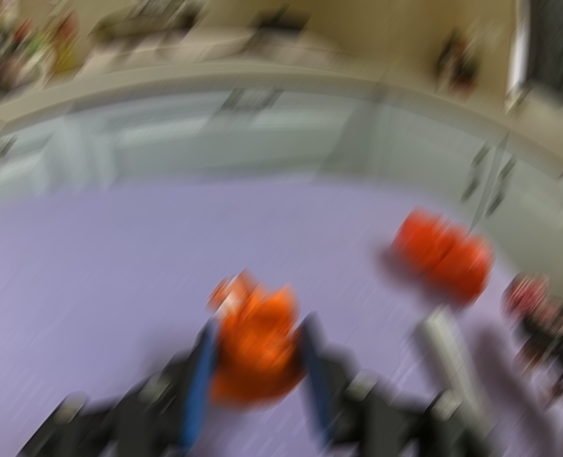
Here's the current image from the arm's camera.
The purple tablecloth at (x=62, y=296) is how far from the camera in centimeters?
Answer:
roughly 17.4 centimeters
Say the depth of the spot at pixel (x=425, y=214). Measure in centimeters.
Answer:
roughly 34.3 centimeters
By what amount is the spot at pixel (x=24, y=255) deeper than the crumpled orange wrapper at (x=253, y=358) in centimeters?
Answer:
roughly 11.0 centimeters
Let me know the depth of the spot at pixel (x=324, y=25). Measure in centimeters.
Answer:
roughly 101.1 centimeters
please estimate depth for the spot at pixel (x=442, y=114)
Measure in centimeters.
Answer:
roughly 61.4 centimeters
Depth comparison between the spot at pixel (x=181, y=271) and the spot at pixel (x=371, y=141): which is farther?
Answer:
the spot at pixel (x=371, y=141)
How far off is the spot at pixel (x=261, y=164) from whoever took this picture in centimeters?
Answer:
roughly 72.0 centimeters
